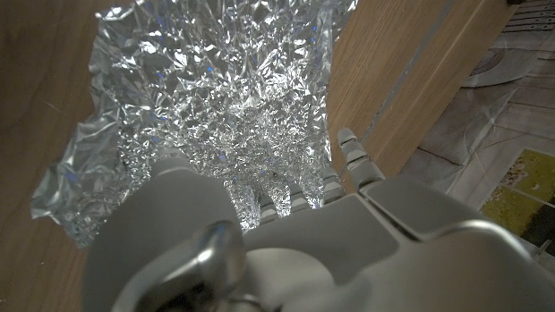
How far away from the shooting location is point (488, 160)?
449 millimetres

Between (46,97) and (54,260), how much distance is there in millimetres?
168

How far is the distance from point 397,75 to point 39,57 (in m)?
0.447

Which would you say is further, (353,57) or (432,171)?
(432,171)

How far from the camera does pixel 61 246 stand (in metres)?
0.203

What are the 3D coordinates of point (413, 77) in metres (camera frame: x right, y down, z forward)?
(0.262, -0.140, 0.393)

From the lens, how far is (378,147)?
45.2cm

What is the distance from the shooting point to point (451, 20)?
37.2 cm

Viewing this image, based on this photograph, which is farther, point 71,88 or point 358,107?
point 358,107

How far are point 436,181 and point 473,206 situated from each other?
8.2 centimetres

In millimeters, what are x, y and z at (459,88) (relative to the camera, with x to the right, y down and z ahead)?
(472, -160, 530)

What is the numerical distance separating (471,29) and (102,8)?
1.994 feet

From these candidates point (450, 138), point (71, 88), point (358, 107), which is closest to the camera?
point (71, 88)

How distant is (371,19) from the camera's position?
10.88 inches

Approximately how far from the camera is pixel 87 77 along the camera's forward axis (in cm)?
15.1

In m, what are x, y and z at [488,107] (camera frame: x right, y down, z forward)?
(0.487, -0.102, 0.472)

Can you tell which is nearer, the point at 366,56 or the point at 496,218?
the point at 366,56

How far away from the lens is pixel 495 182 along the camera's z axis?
434mm

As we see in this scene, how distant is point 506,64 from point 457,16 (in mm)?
222

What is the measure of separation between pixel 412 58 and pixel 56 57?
1.529 ft

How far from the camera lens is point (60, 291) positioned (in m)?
0.225

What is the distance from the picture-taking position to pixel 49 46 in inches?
5.31

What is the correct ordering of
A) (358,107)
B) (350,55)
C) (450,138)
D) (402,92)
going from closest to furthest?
1. (350,55)
2. (358,107)
3. (402,92)
4. (450,138)
